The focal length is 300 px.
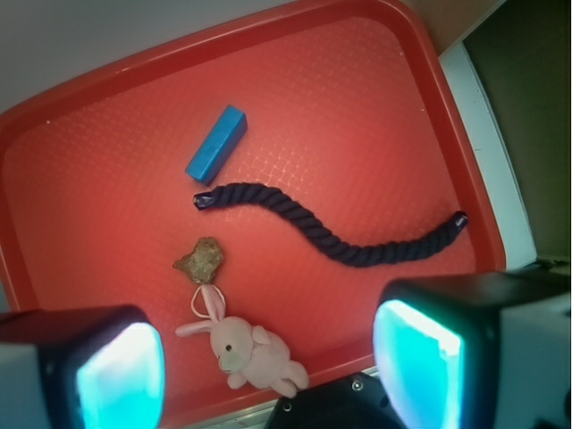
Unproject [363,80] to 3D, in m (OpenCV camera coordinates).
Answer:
(0.079, -0.119, 0.249)

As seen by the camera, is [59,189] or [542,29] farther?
[59,189]

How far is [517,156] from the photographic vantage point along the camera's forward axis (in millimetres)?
241

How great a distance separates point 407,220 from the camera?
0.249 metres

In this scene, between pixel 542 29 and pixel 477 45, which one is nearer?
pixel 542 29

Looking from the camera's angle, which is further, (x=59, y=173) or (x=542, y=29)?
(x=59, y=173)

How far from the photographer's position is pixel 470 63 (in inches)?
9.86

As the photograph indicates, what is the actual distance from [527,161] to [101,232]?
0.368 metres

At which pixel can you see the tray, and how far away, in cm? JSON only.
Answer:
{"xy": [108, 80], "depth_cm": 24.1}

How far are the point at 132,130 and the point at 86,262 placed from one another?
0.120 m

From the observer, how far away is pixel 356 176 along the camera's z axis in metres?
0.249

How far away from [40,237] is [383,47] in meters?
0.344

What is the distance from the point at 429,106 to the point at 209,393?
12.19 inches

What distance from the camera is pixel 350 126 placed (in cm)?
24.9

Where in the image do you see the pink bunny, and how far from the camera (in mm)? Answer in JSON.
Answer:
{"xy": [246, 351], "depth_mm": 217}

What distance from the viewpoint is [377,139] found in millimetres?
249

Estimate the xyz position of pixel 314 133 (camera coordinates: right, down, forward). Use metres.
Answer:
(0.036, -0.072, 0.249)

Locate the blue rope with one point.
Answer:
[320,236]

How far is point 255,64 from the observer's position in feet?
0.815

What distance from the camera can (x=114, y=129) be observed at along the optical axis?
0.810ft

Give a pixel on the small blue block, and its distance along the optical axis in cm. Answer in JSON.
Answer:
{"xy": [216, 146], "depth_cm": 22.2}
